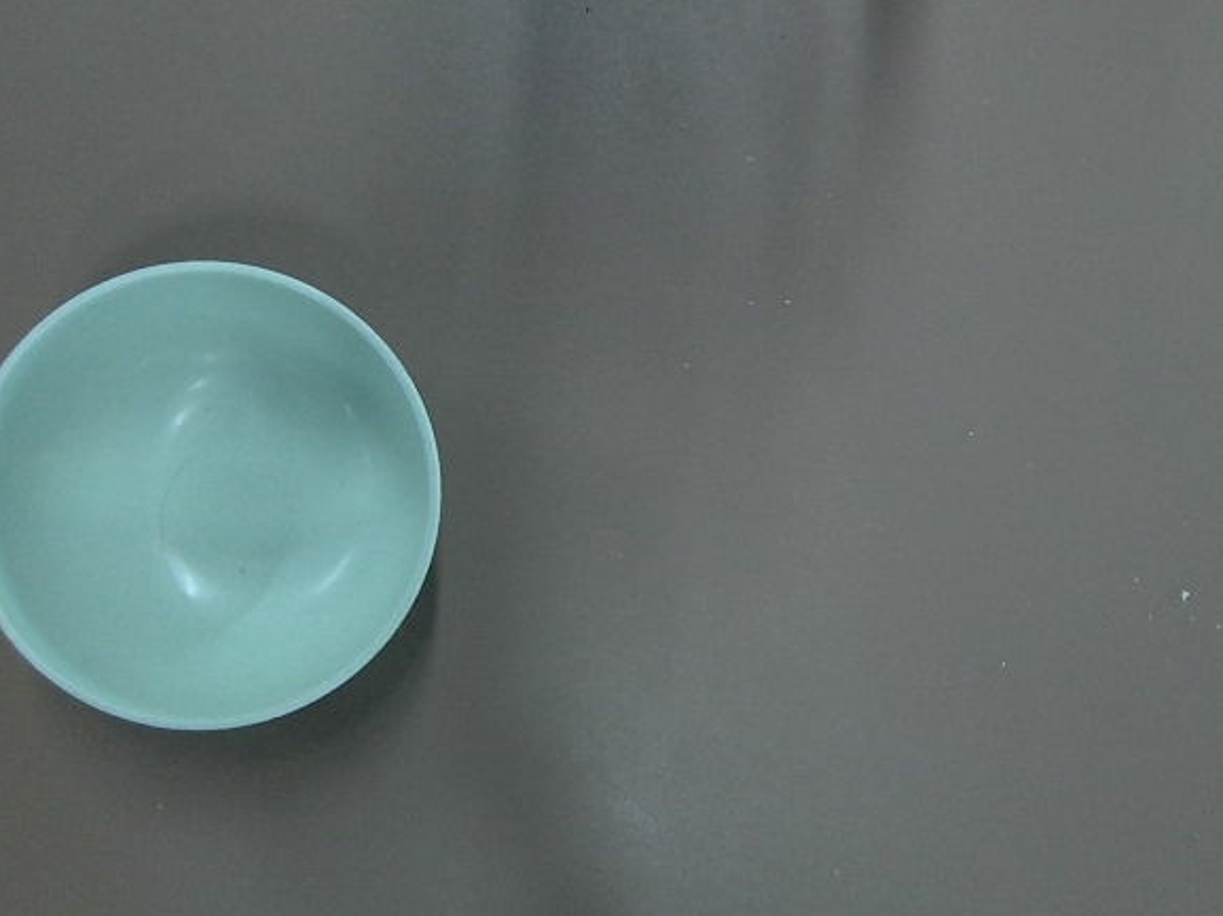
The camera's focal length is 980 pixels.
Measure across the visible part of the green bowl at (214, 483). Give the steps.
Actual size: about 13.6 cm
Opposite edges: (210, 263), (210, 726)
Size in pixels = 726 - 263 = 463 px
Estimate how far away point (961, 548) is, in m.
0.354
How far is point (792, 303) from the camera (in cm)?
35.1
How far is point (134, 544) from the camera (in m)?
0.321
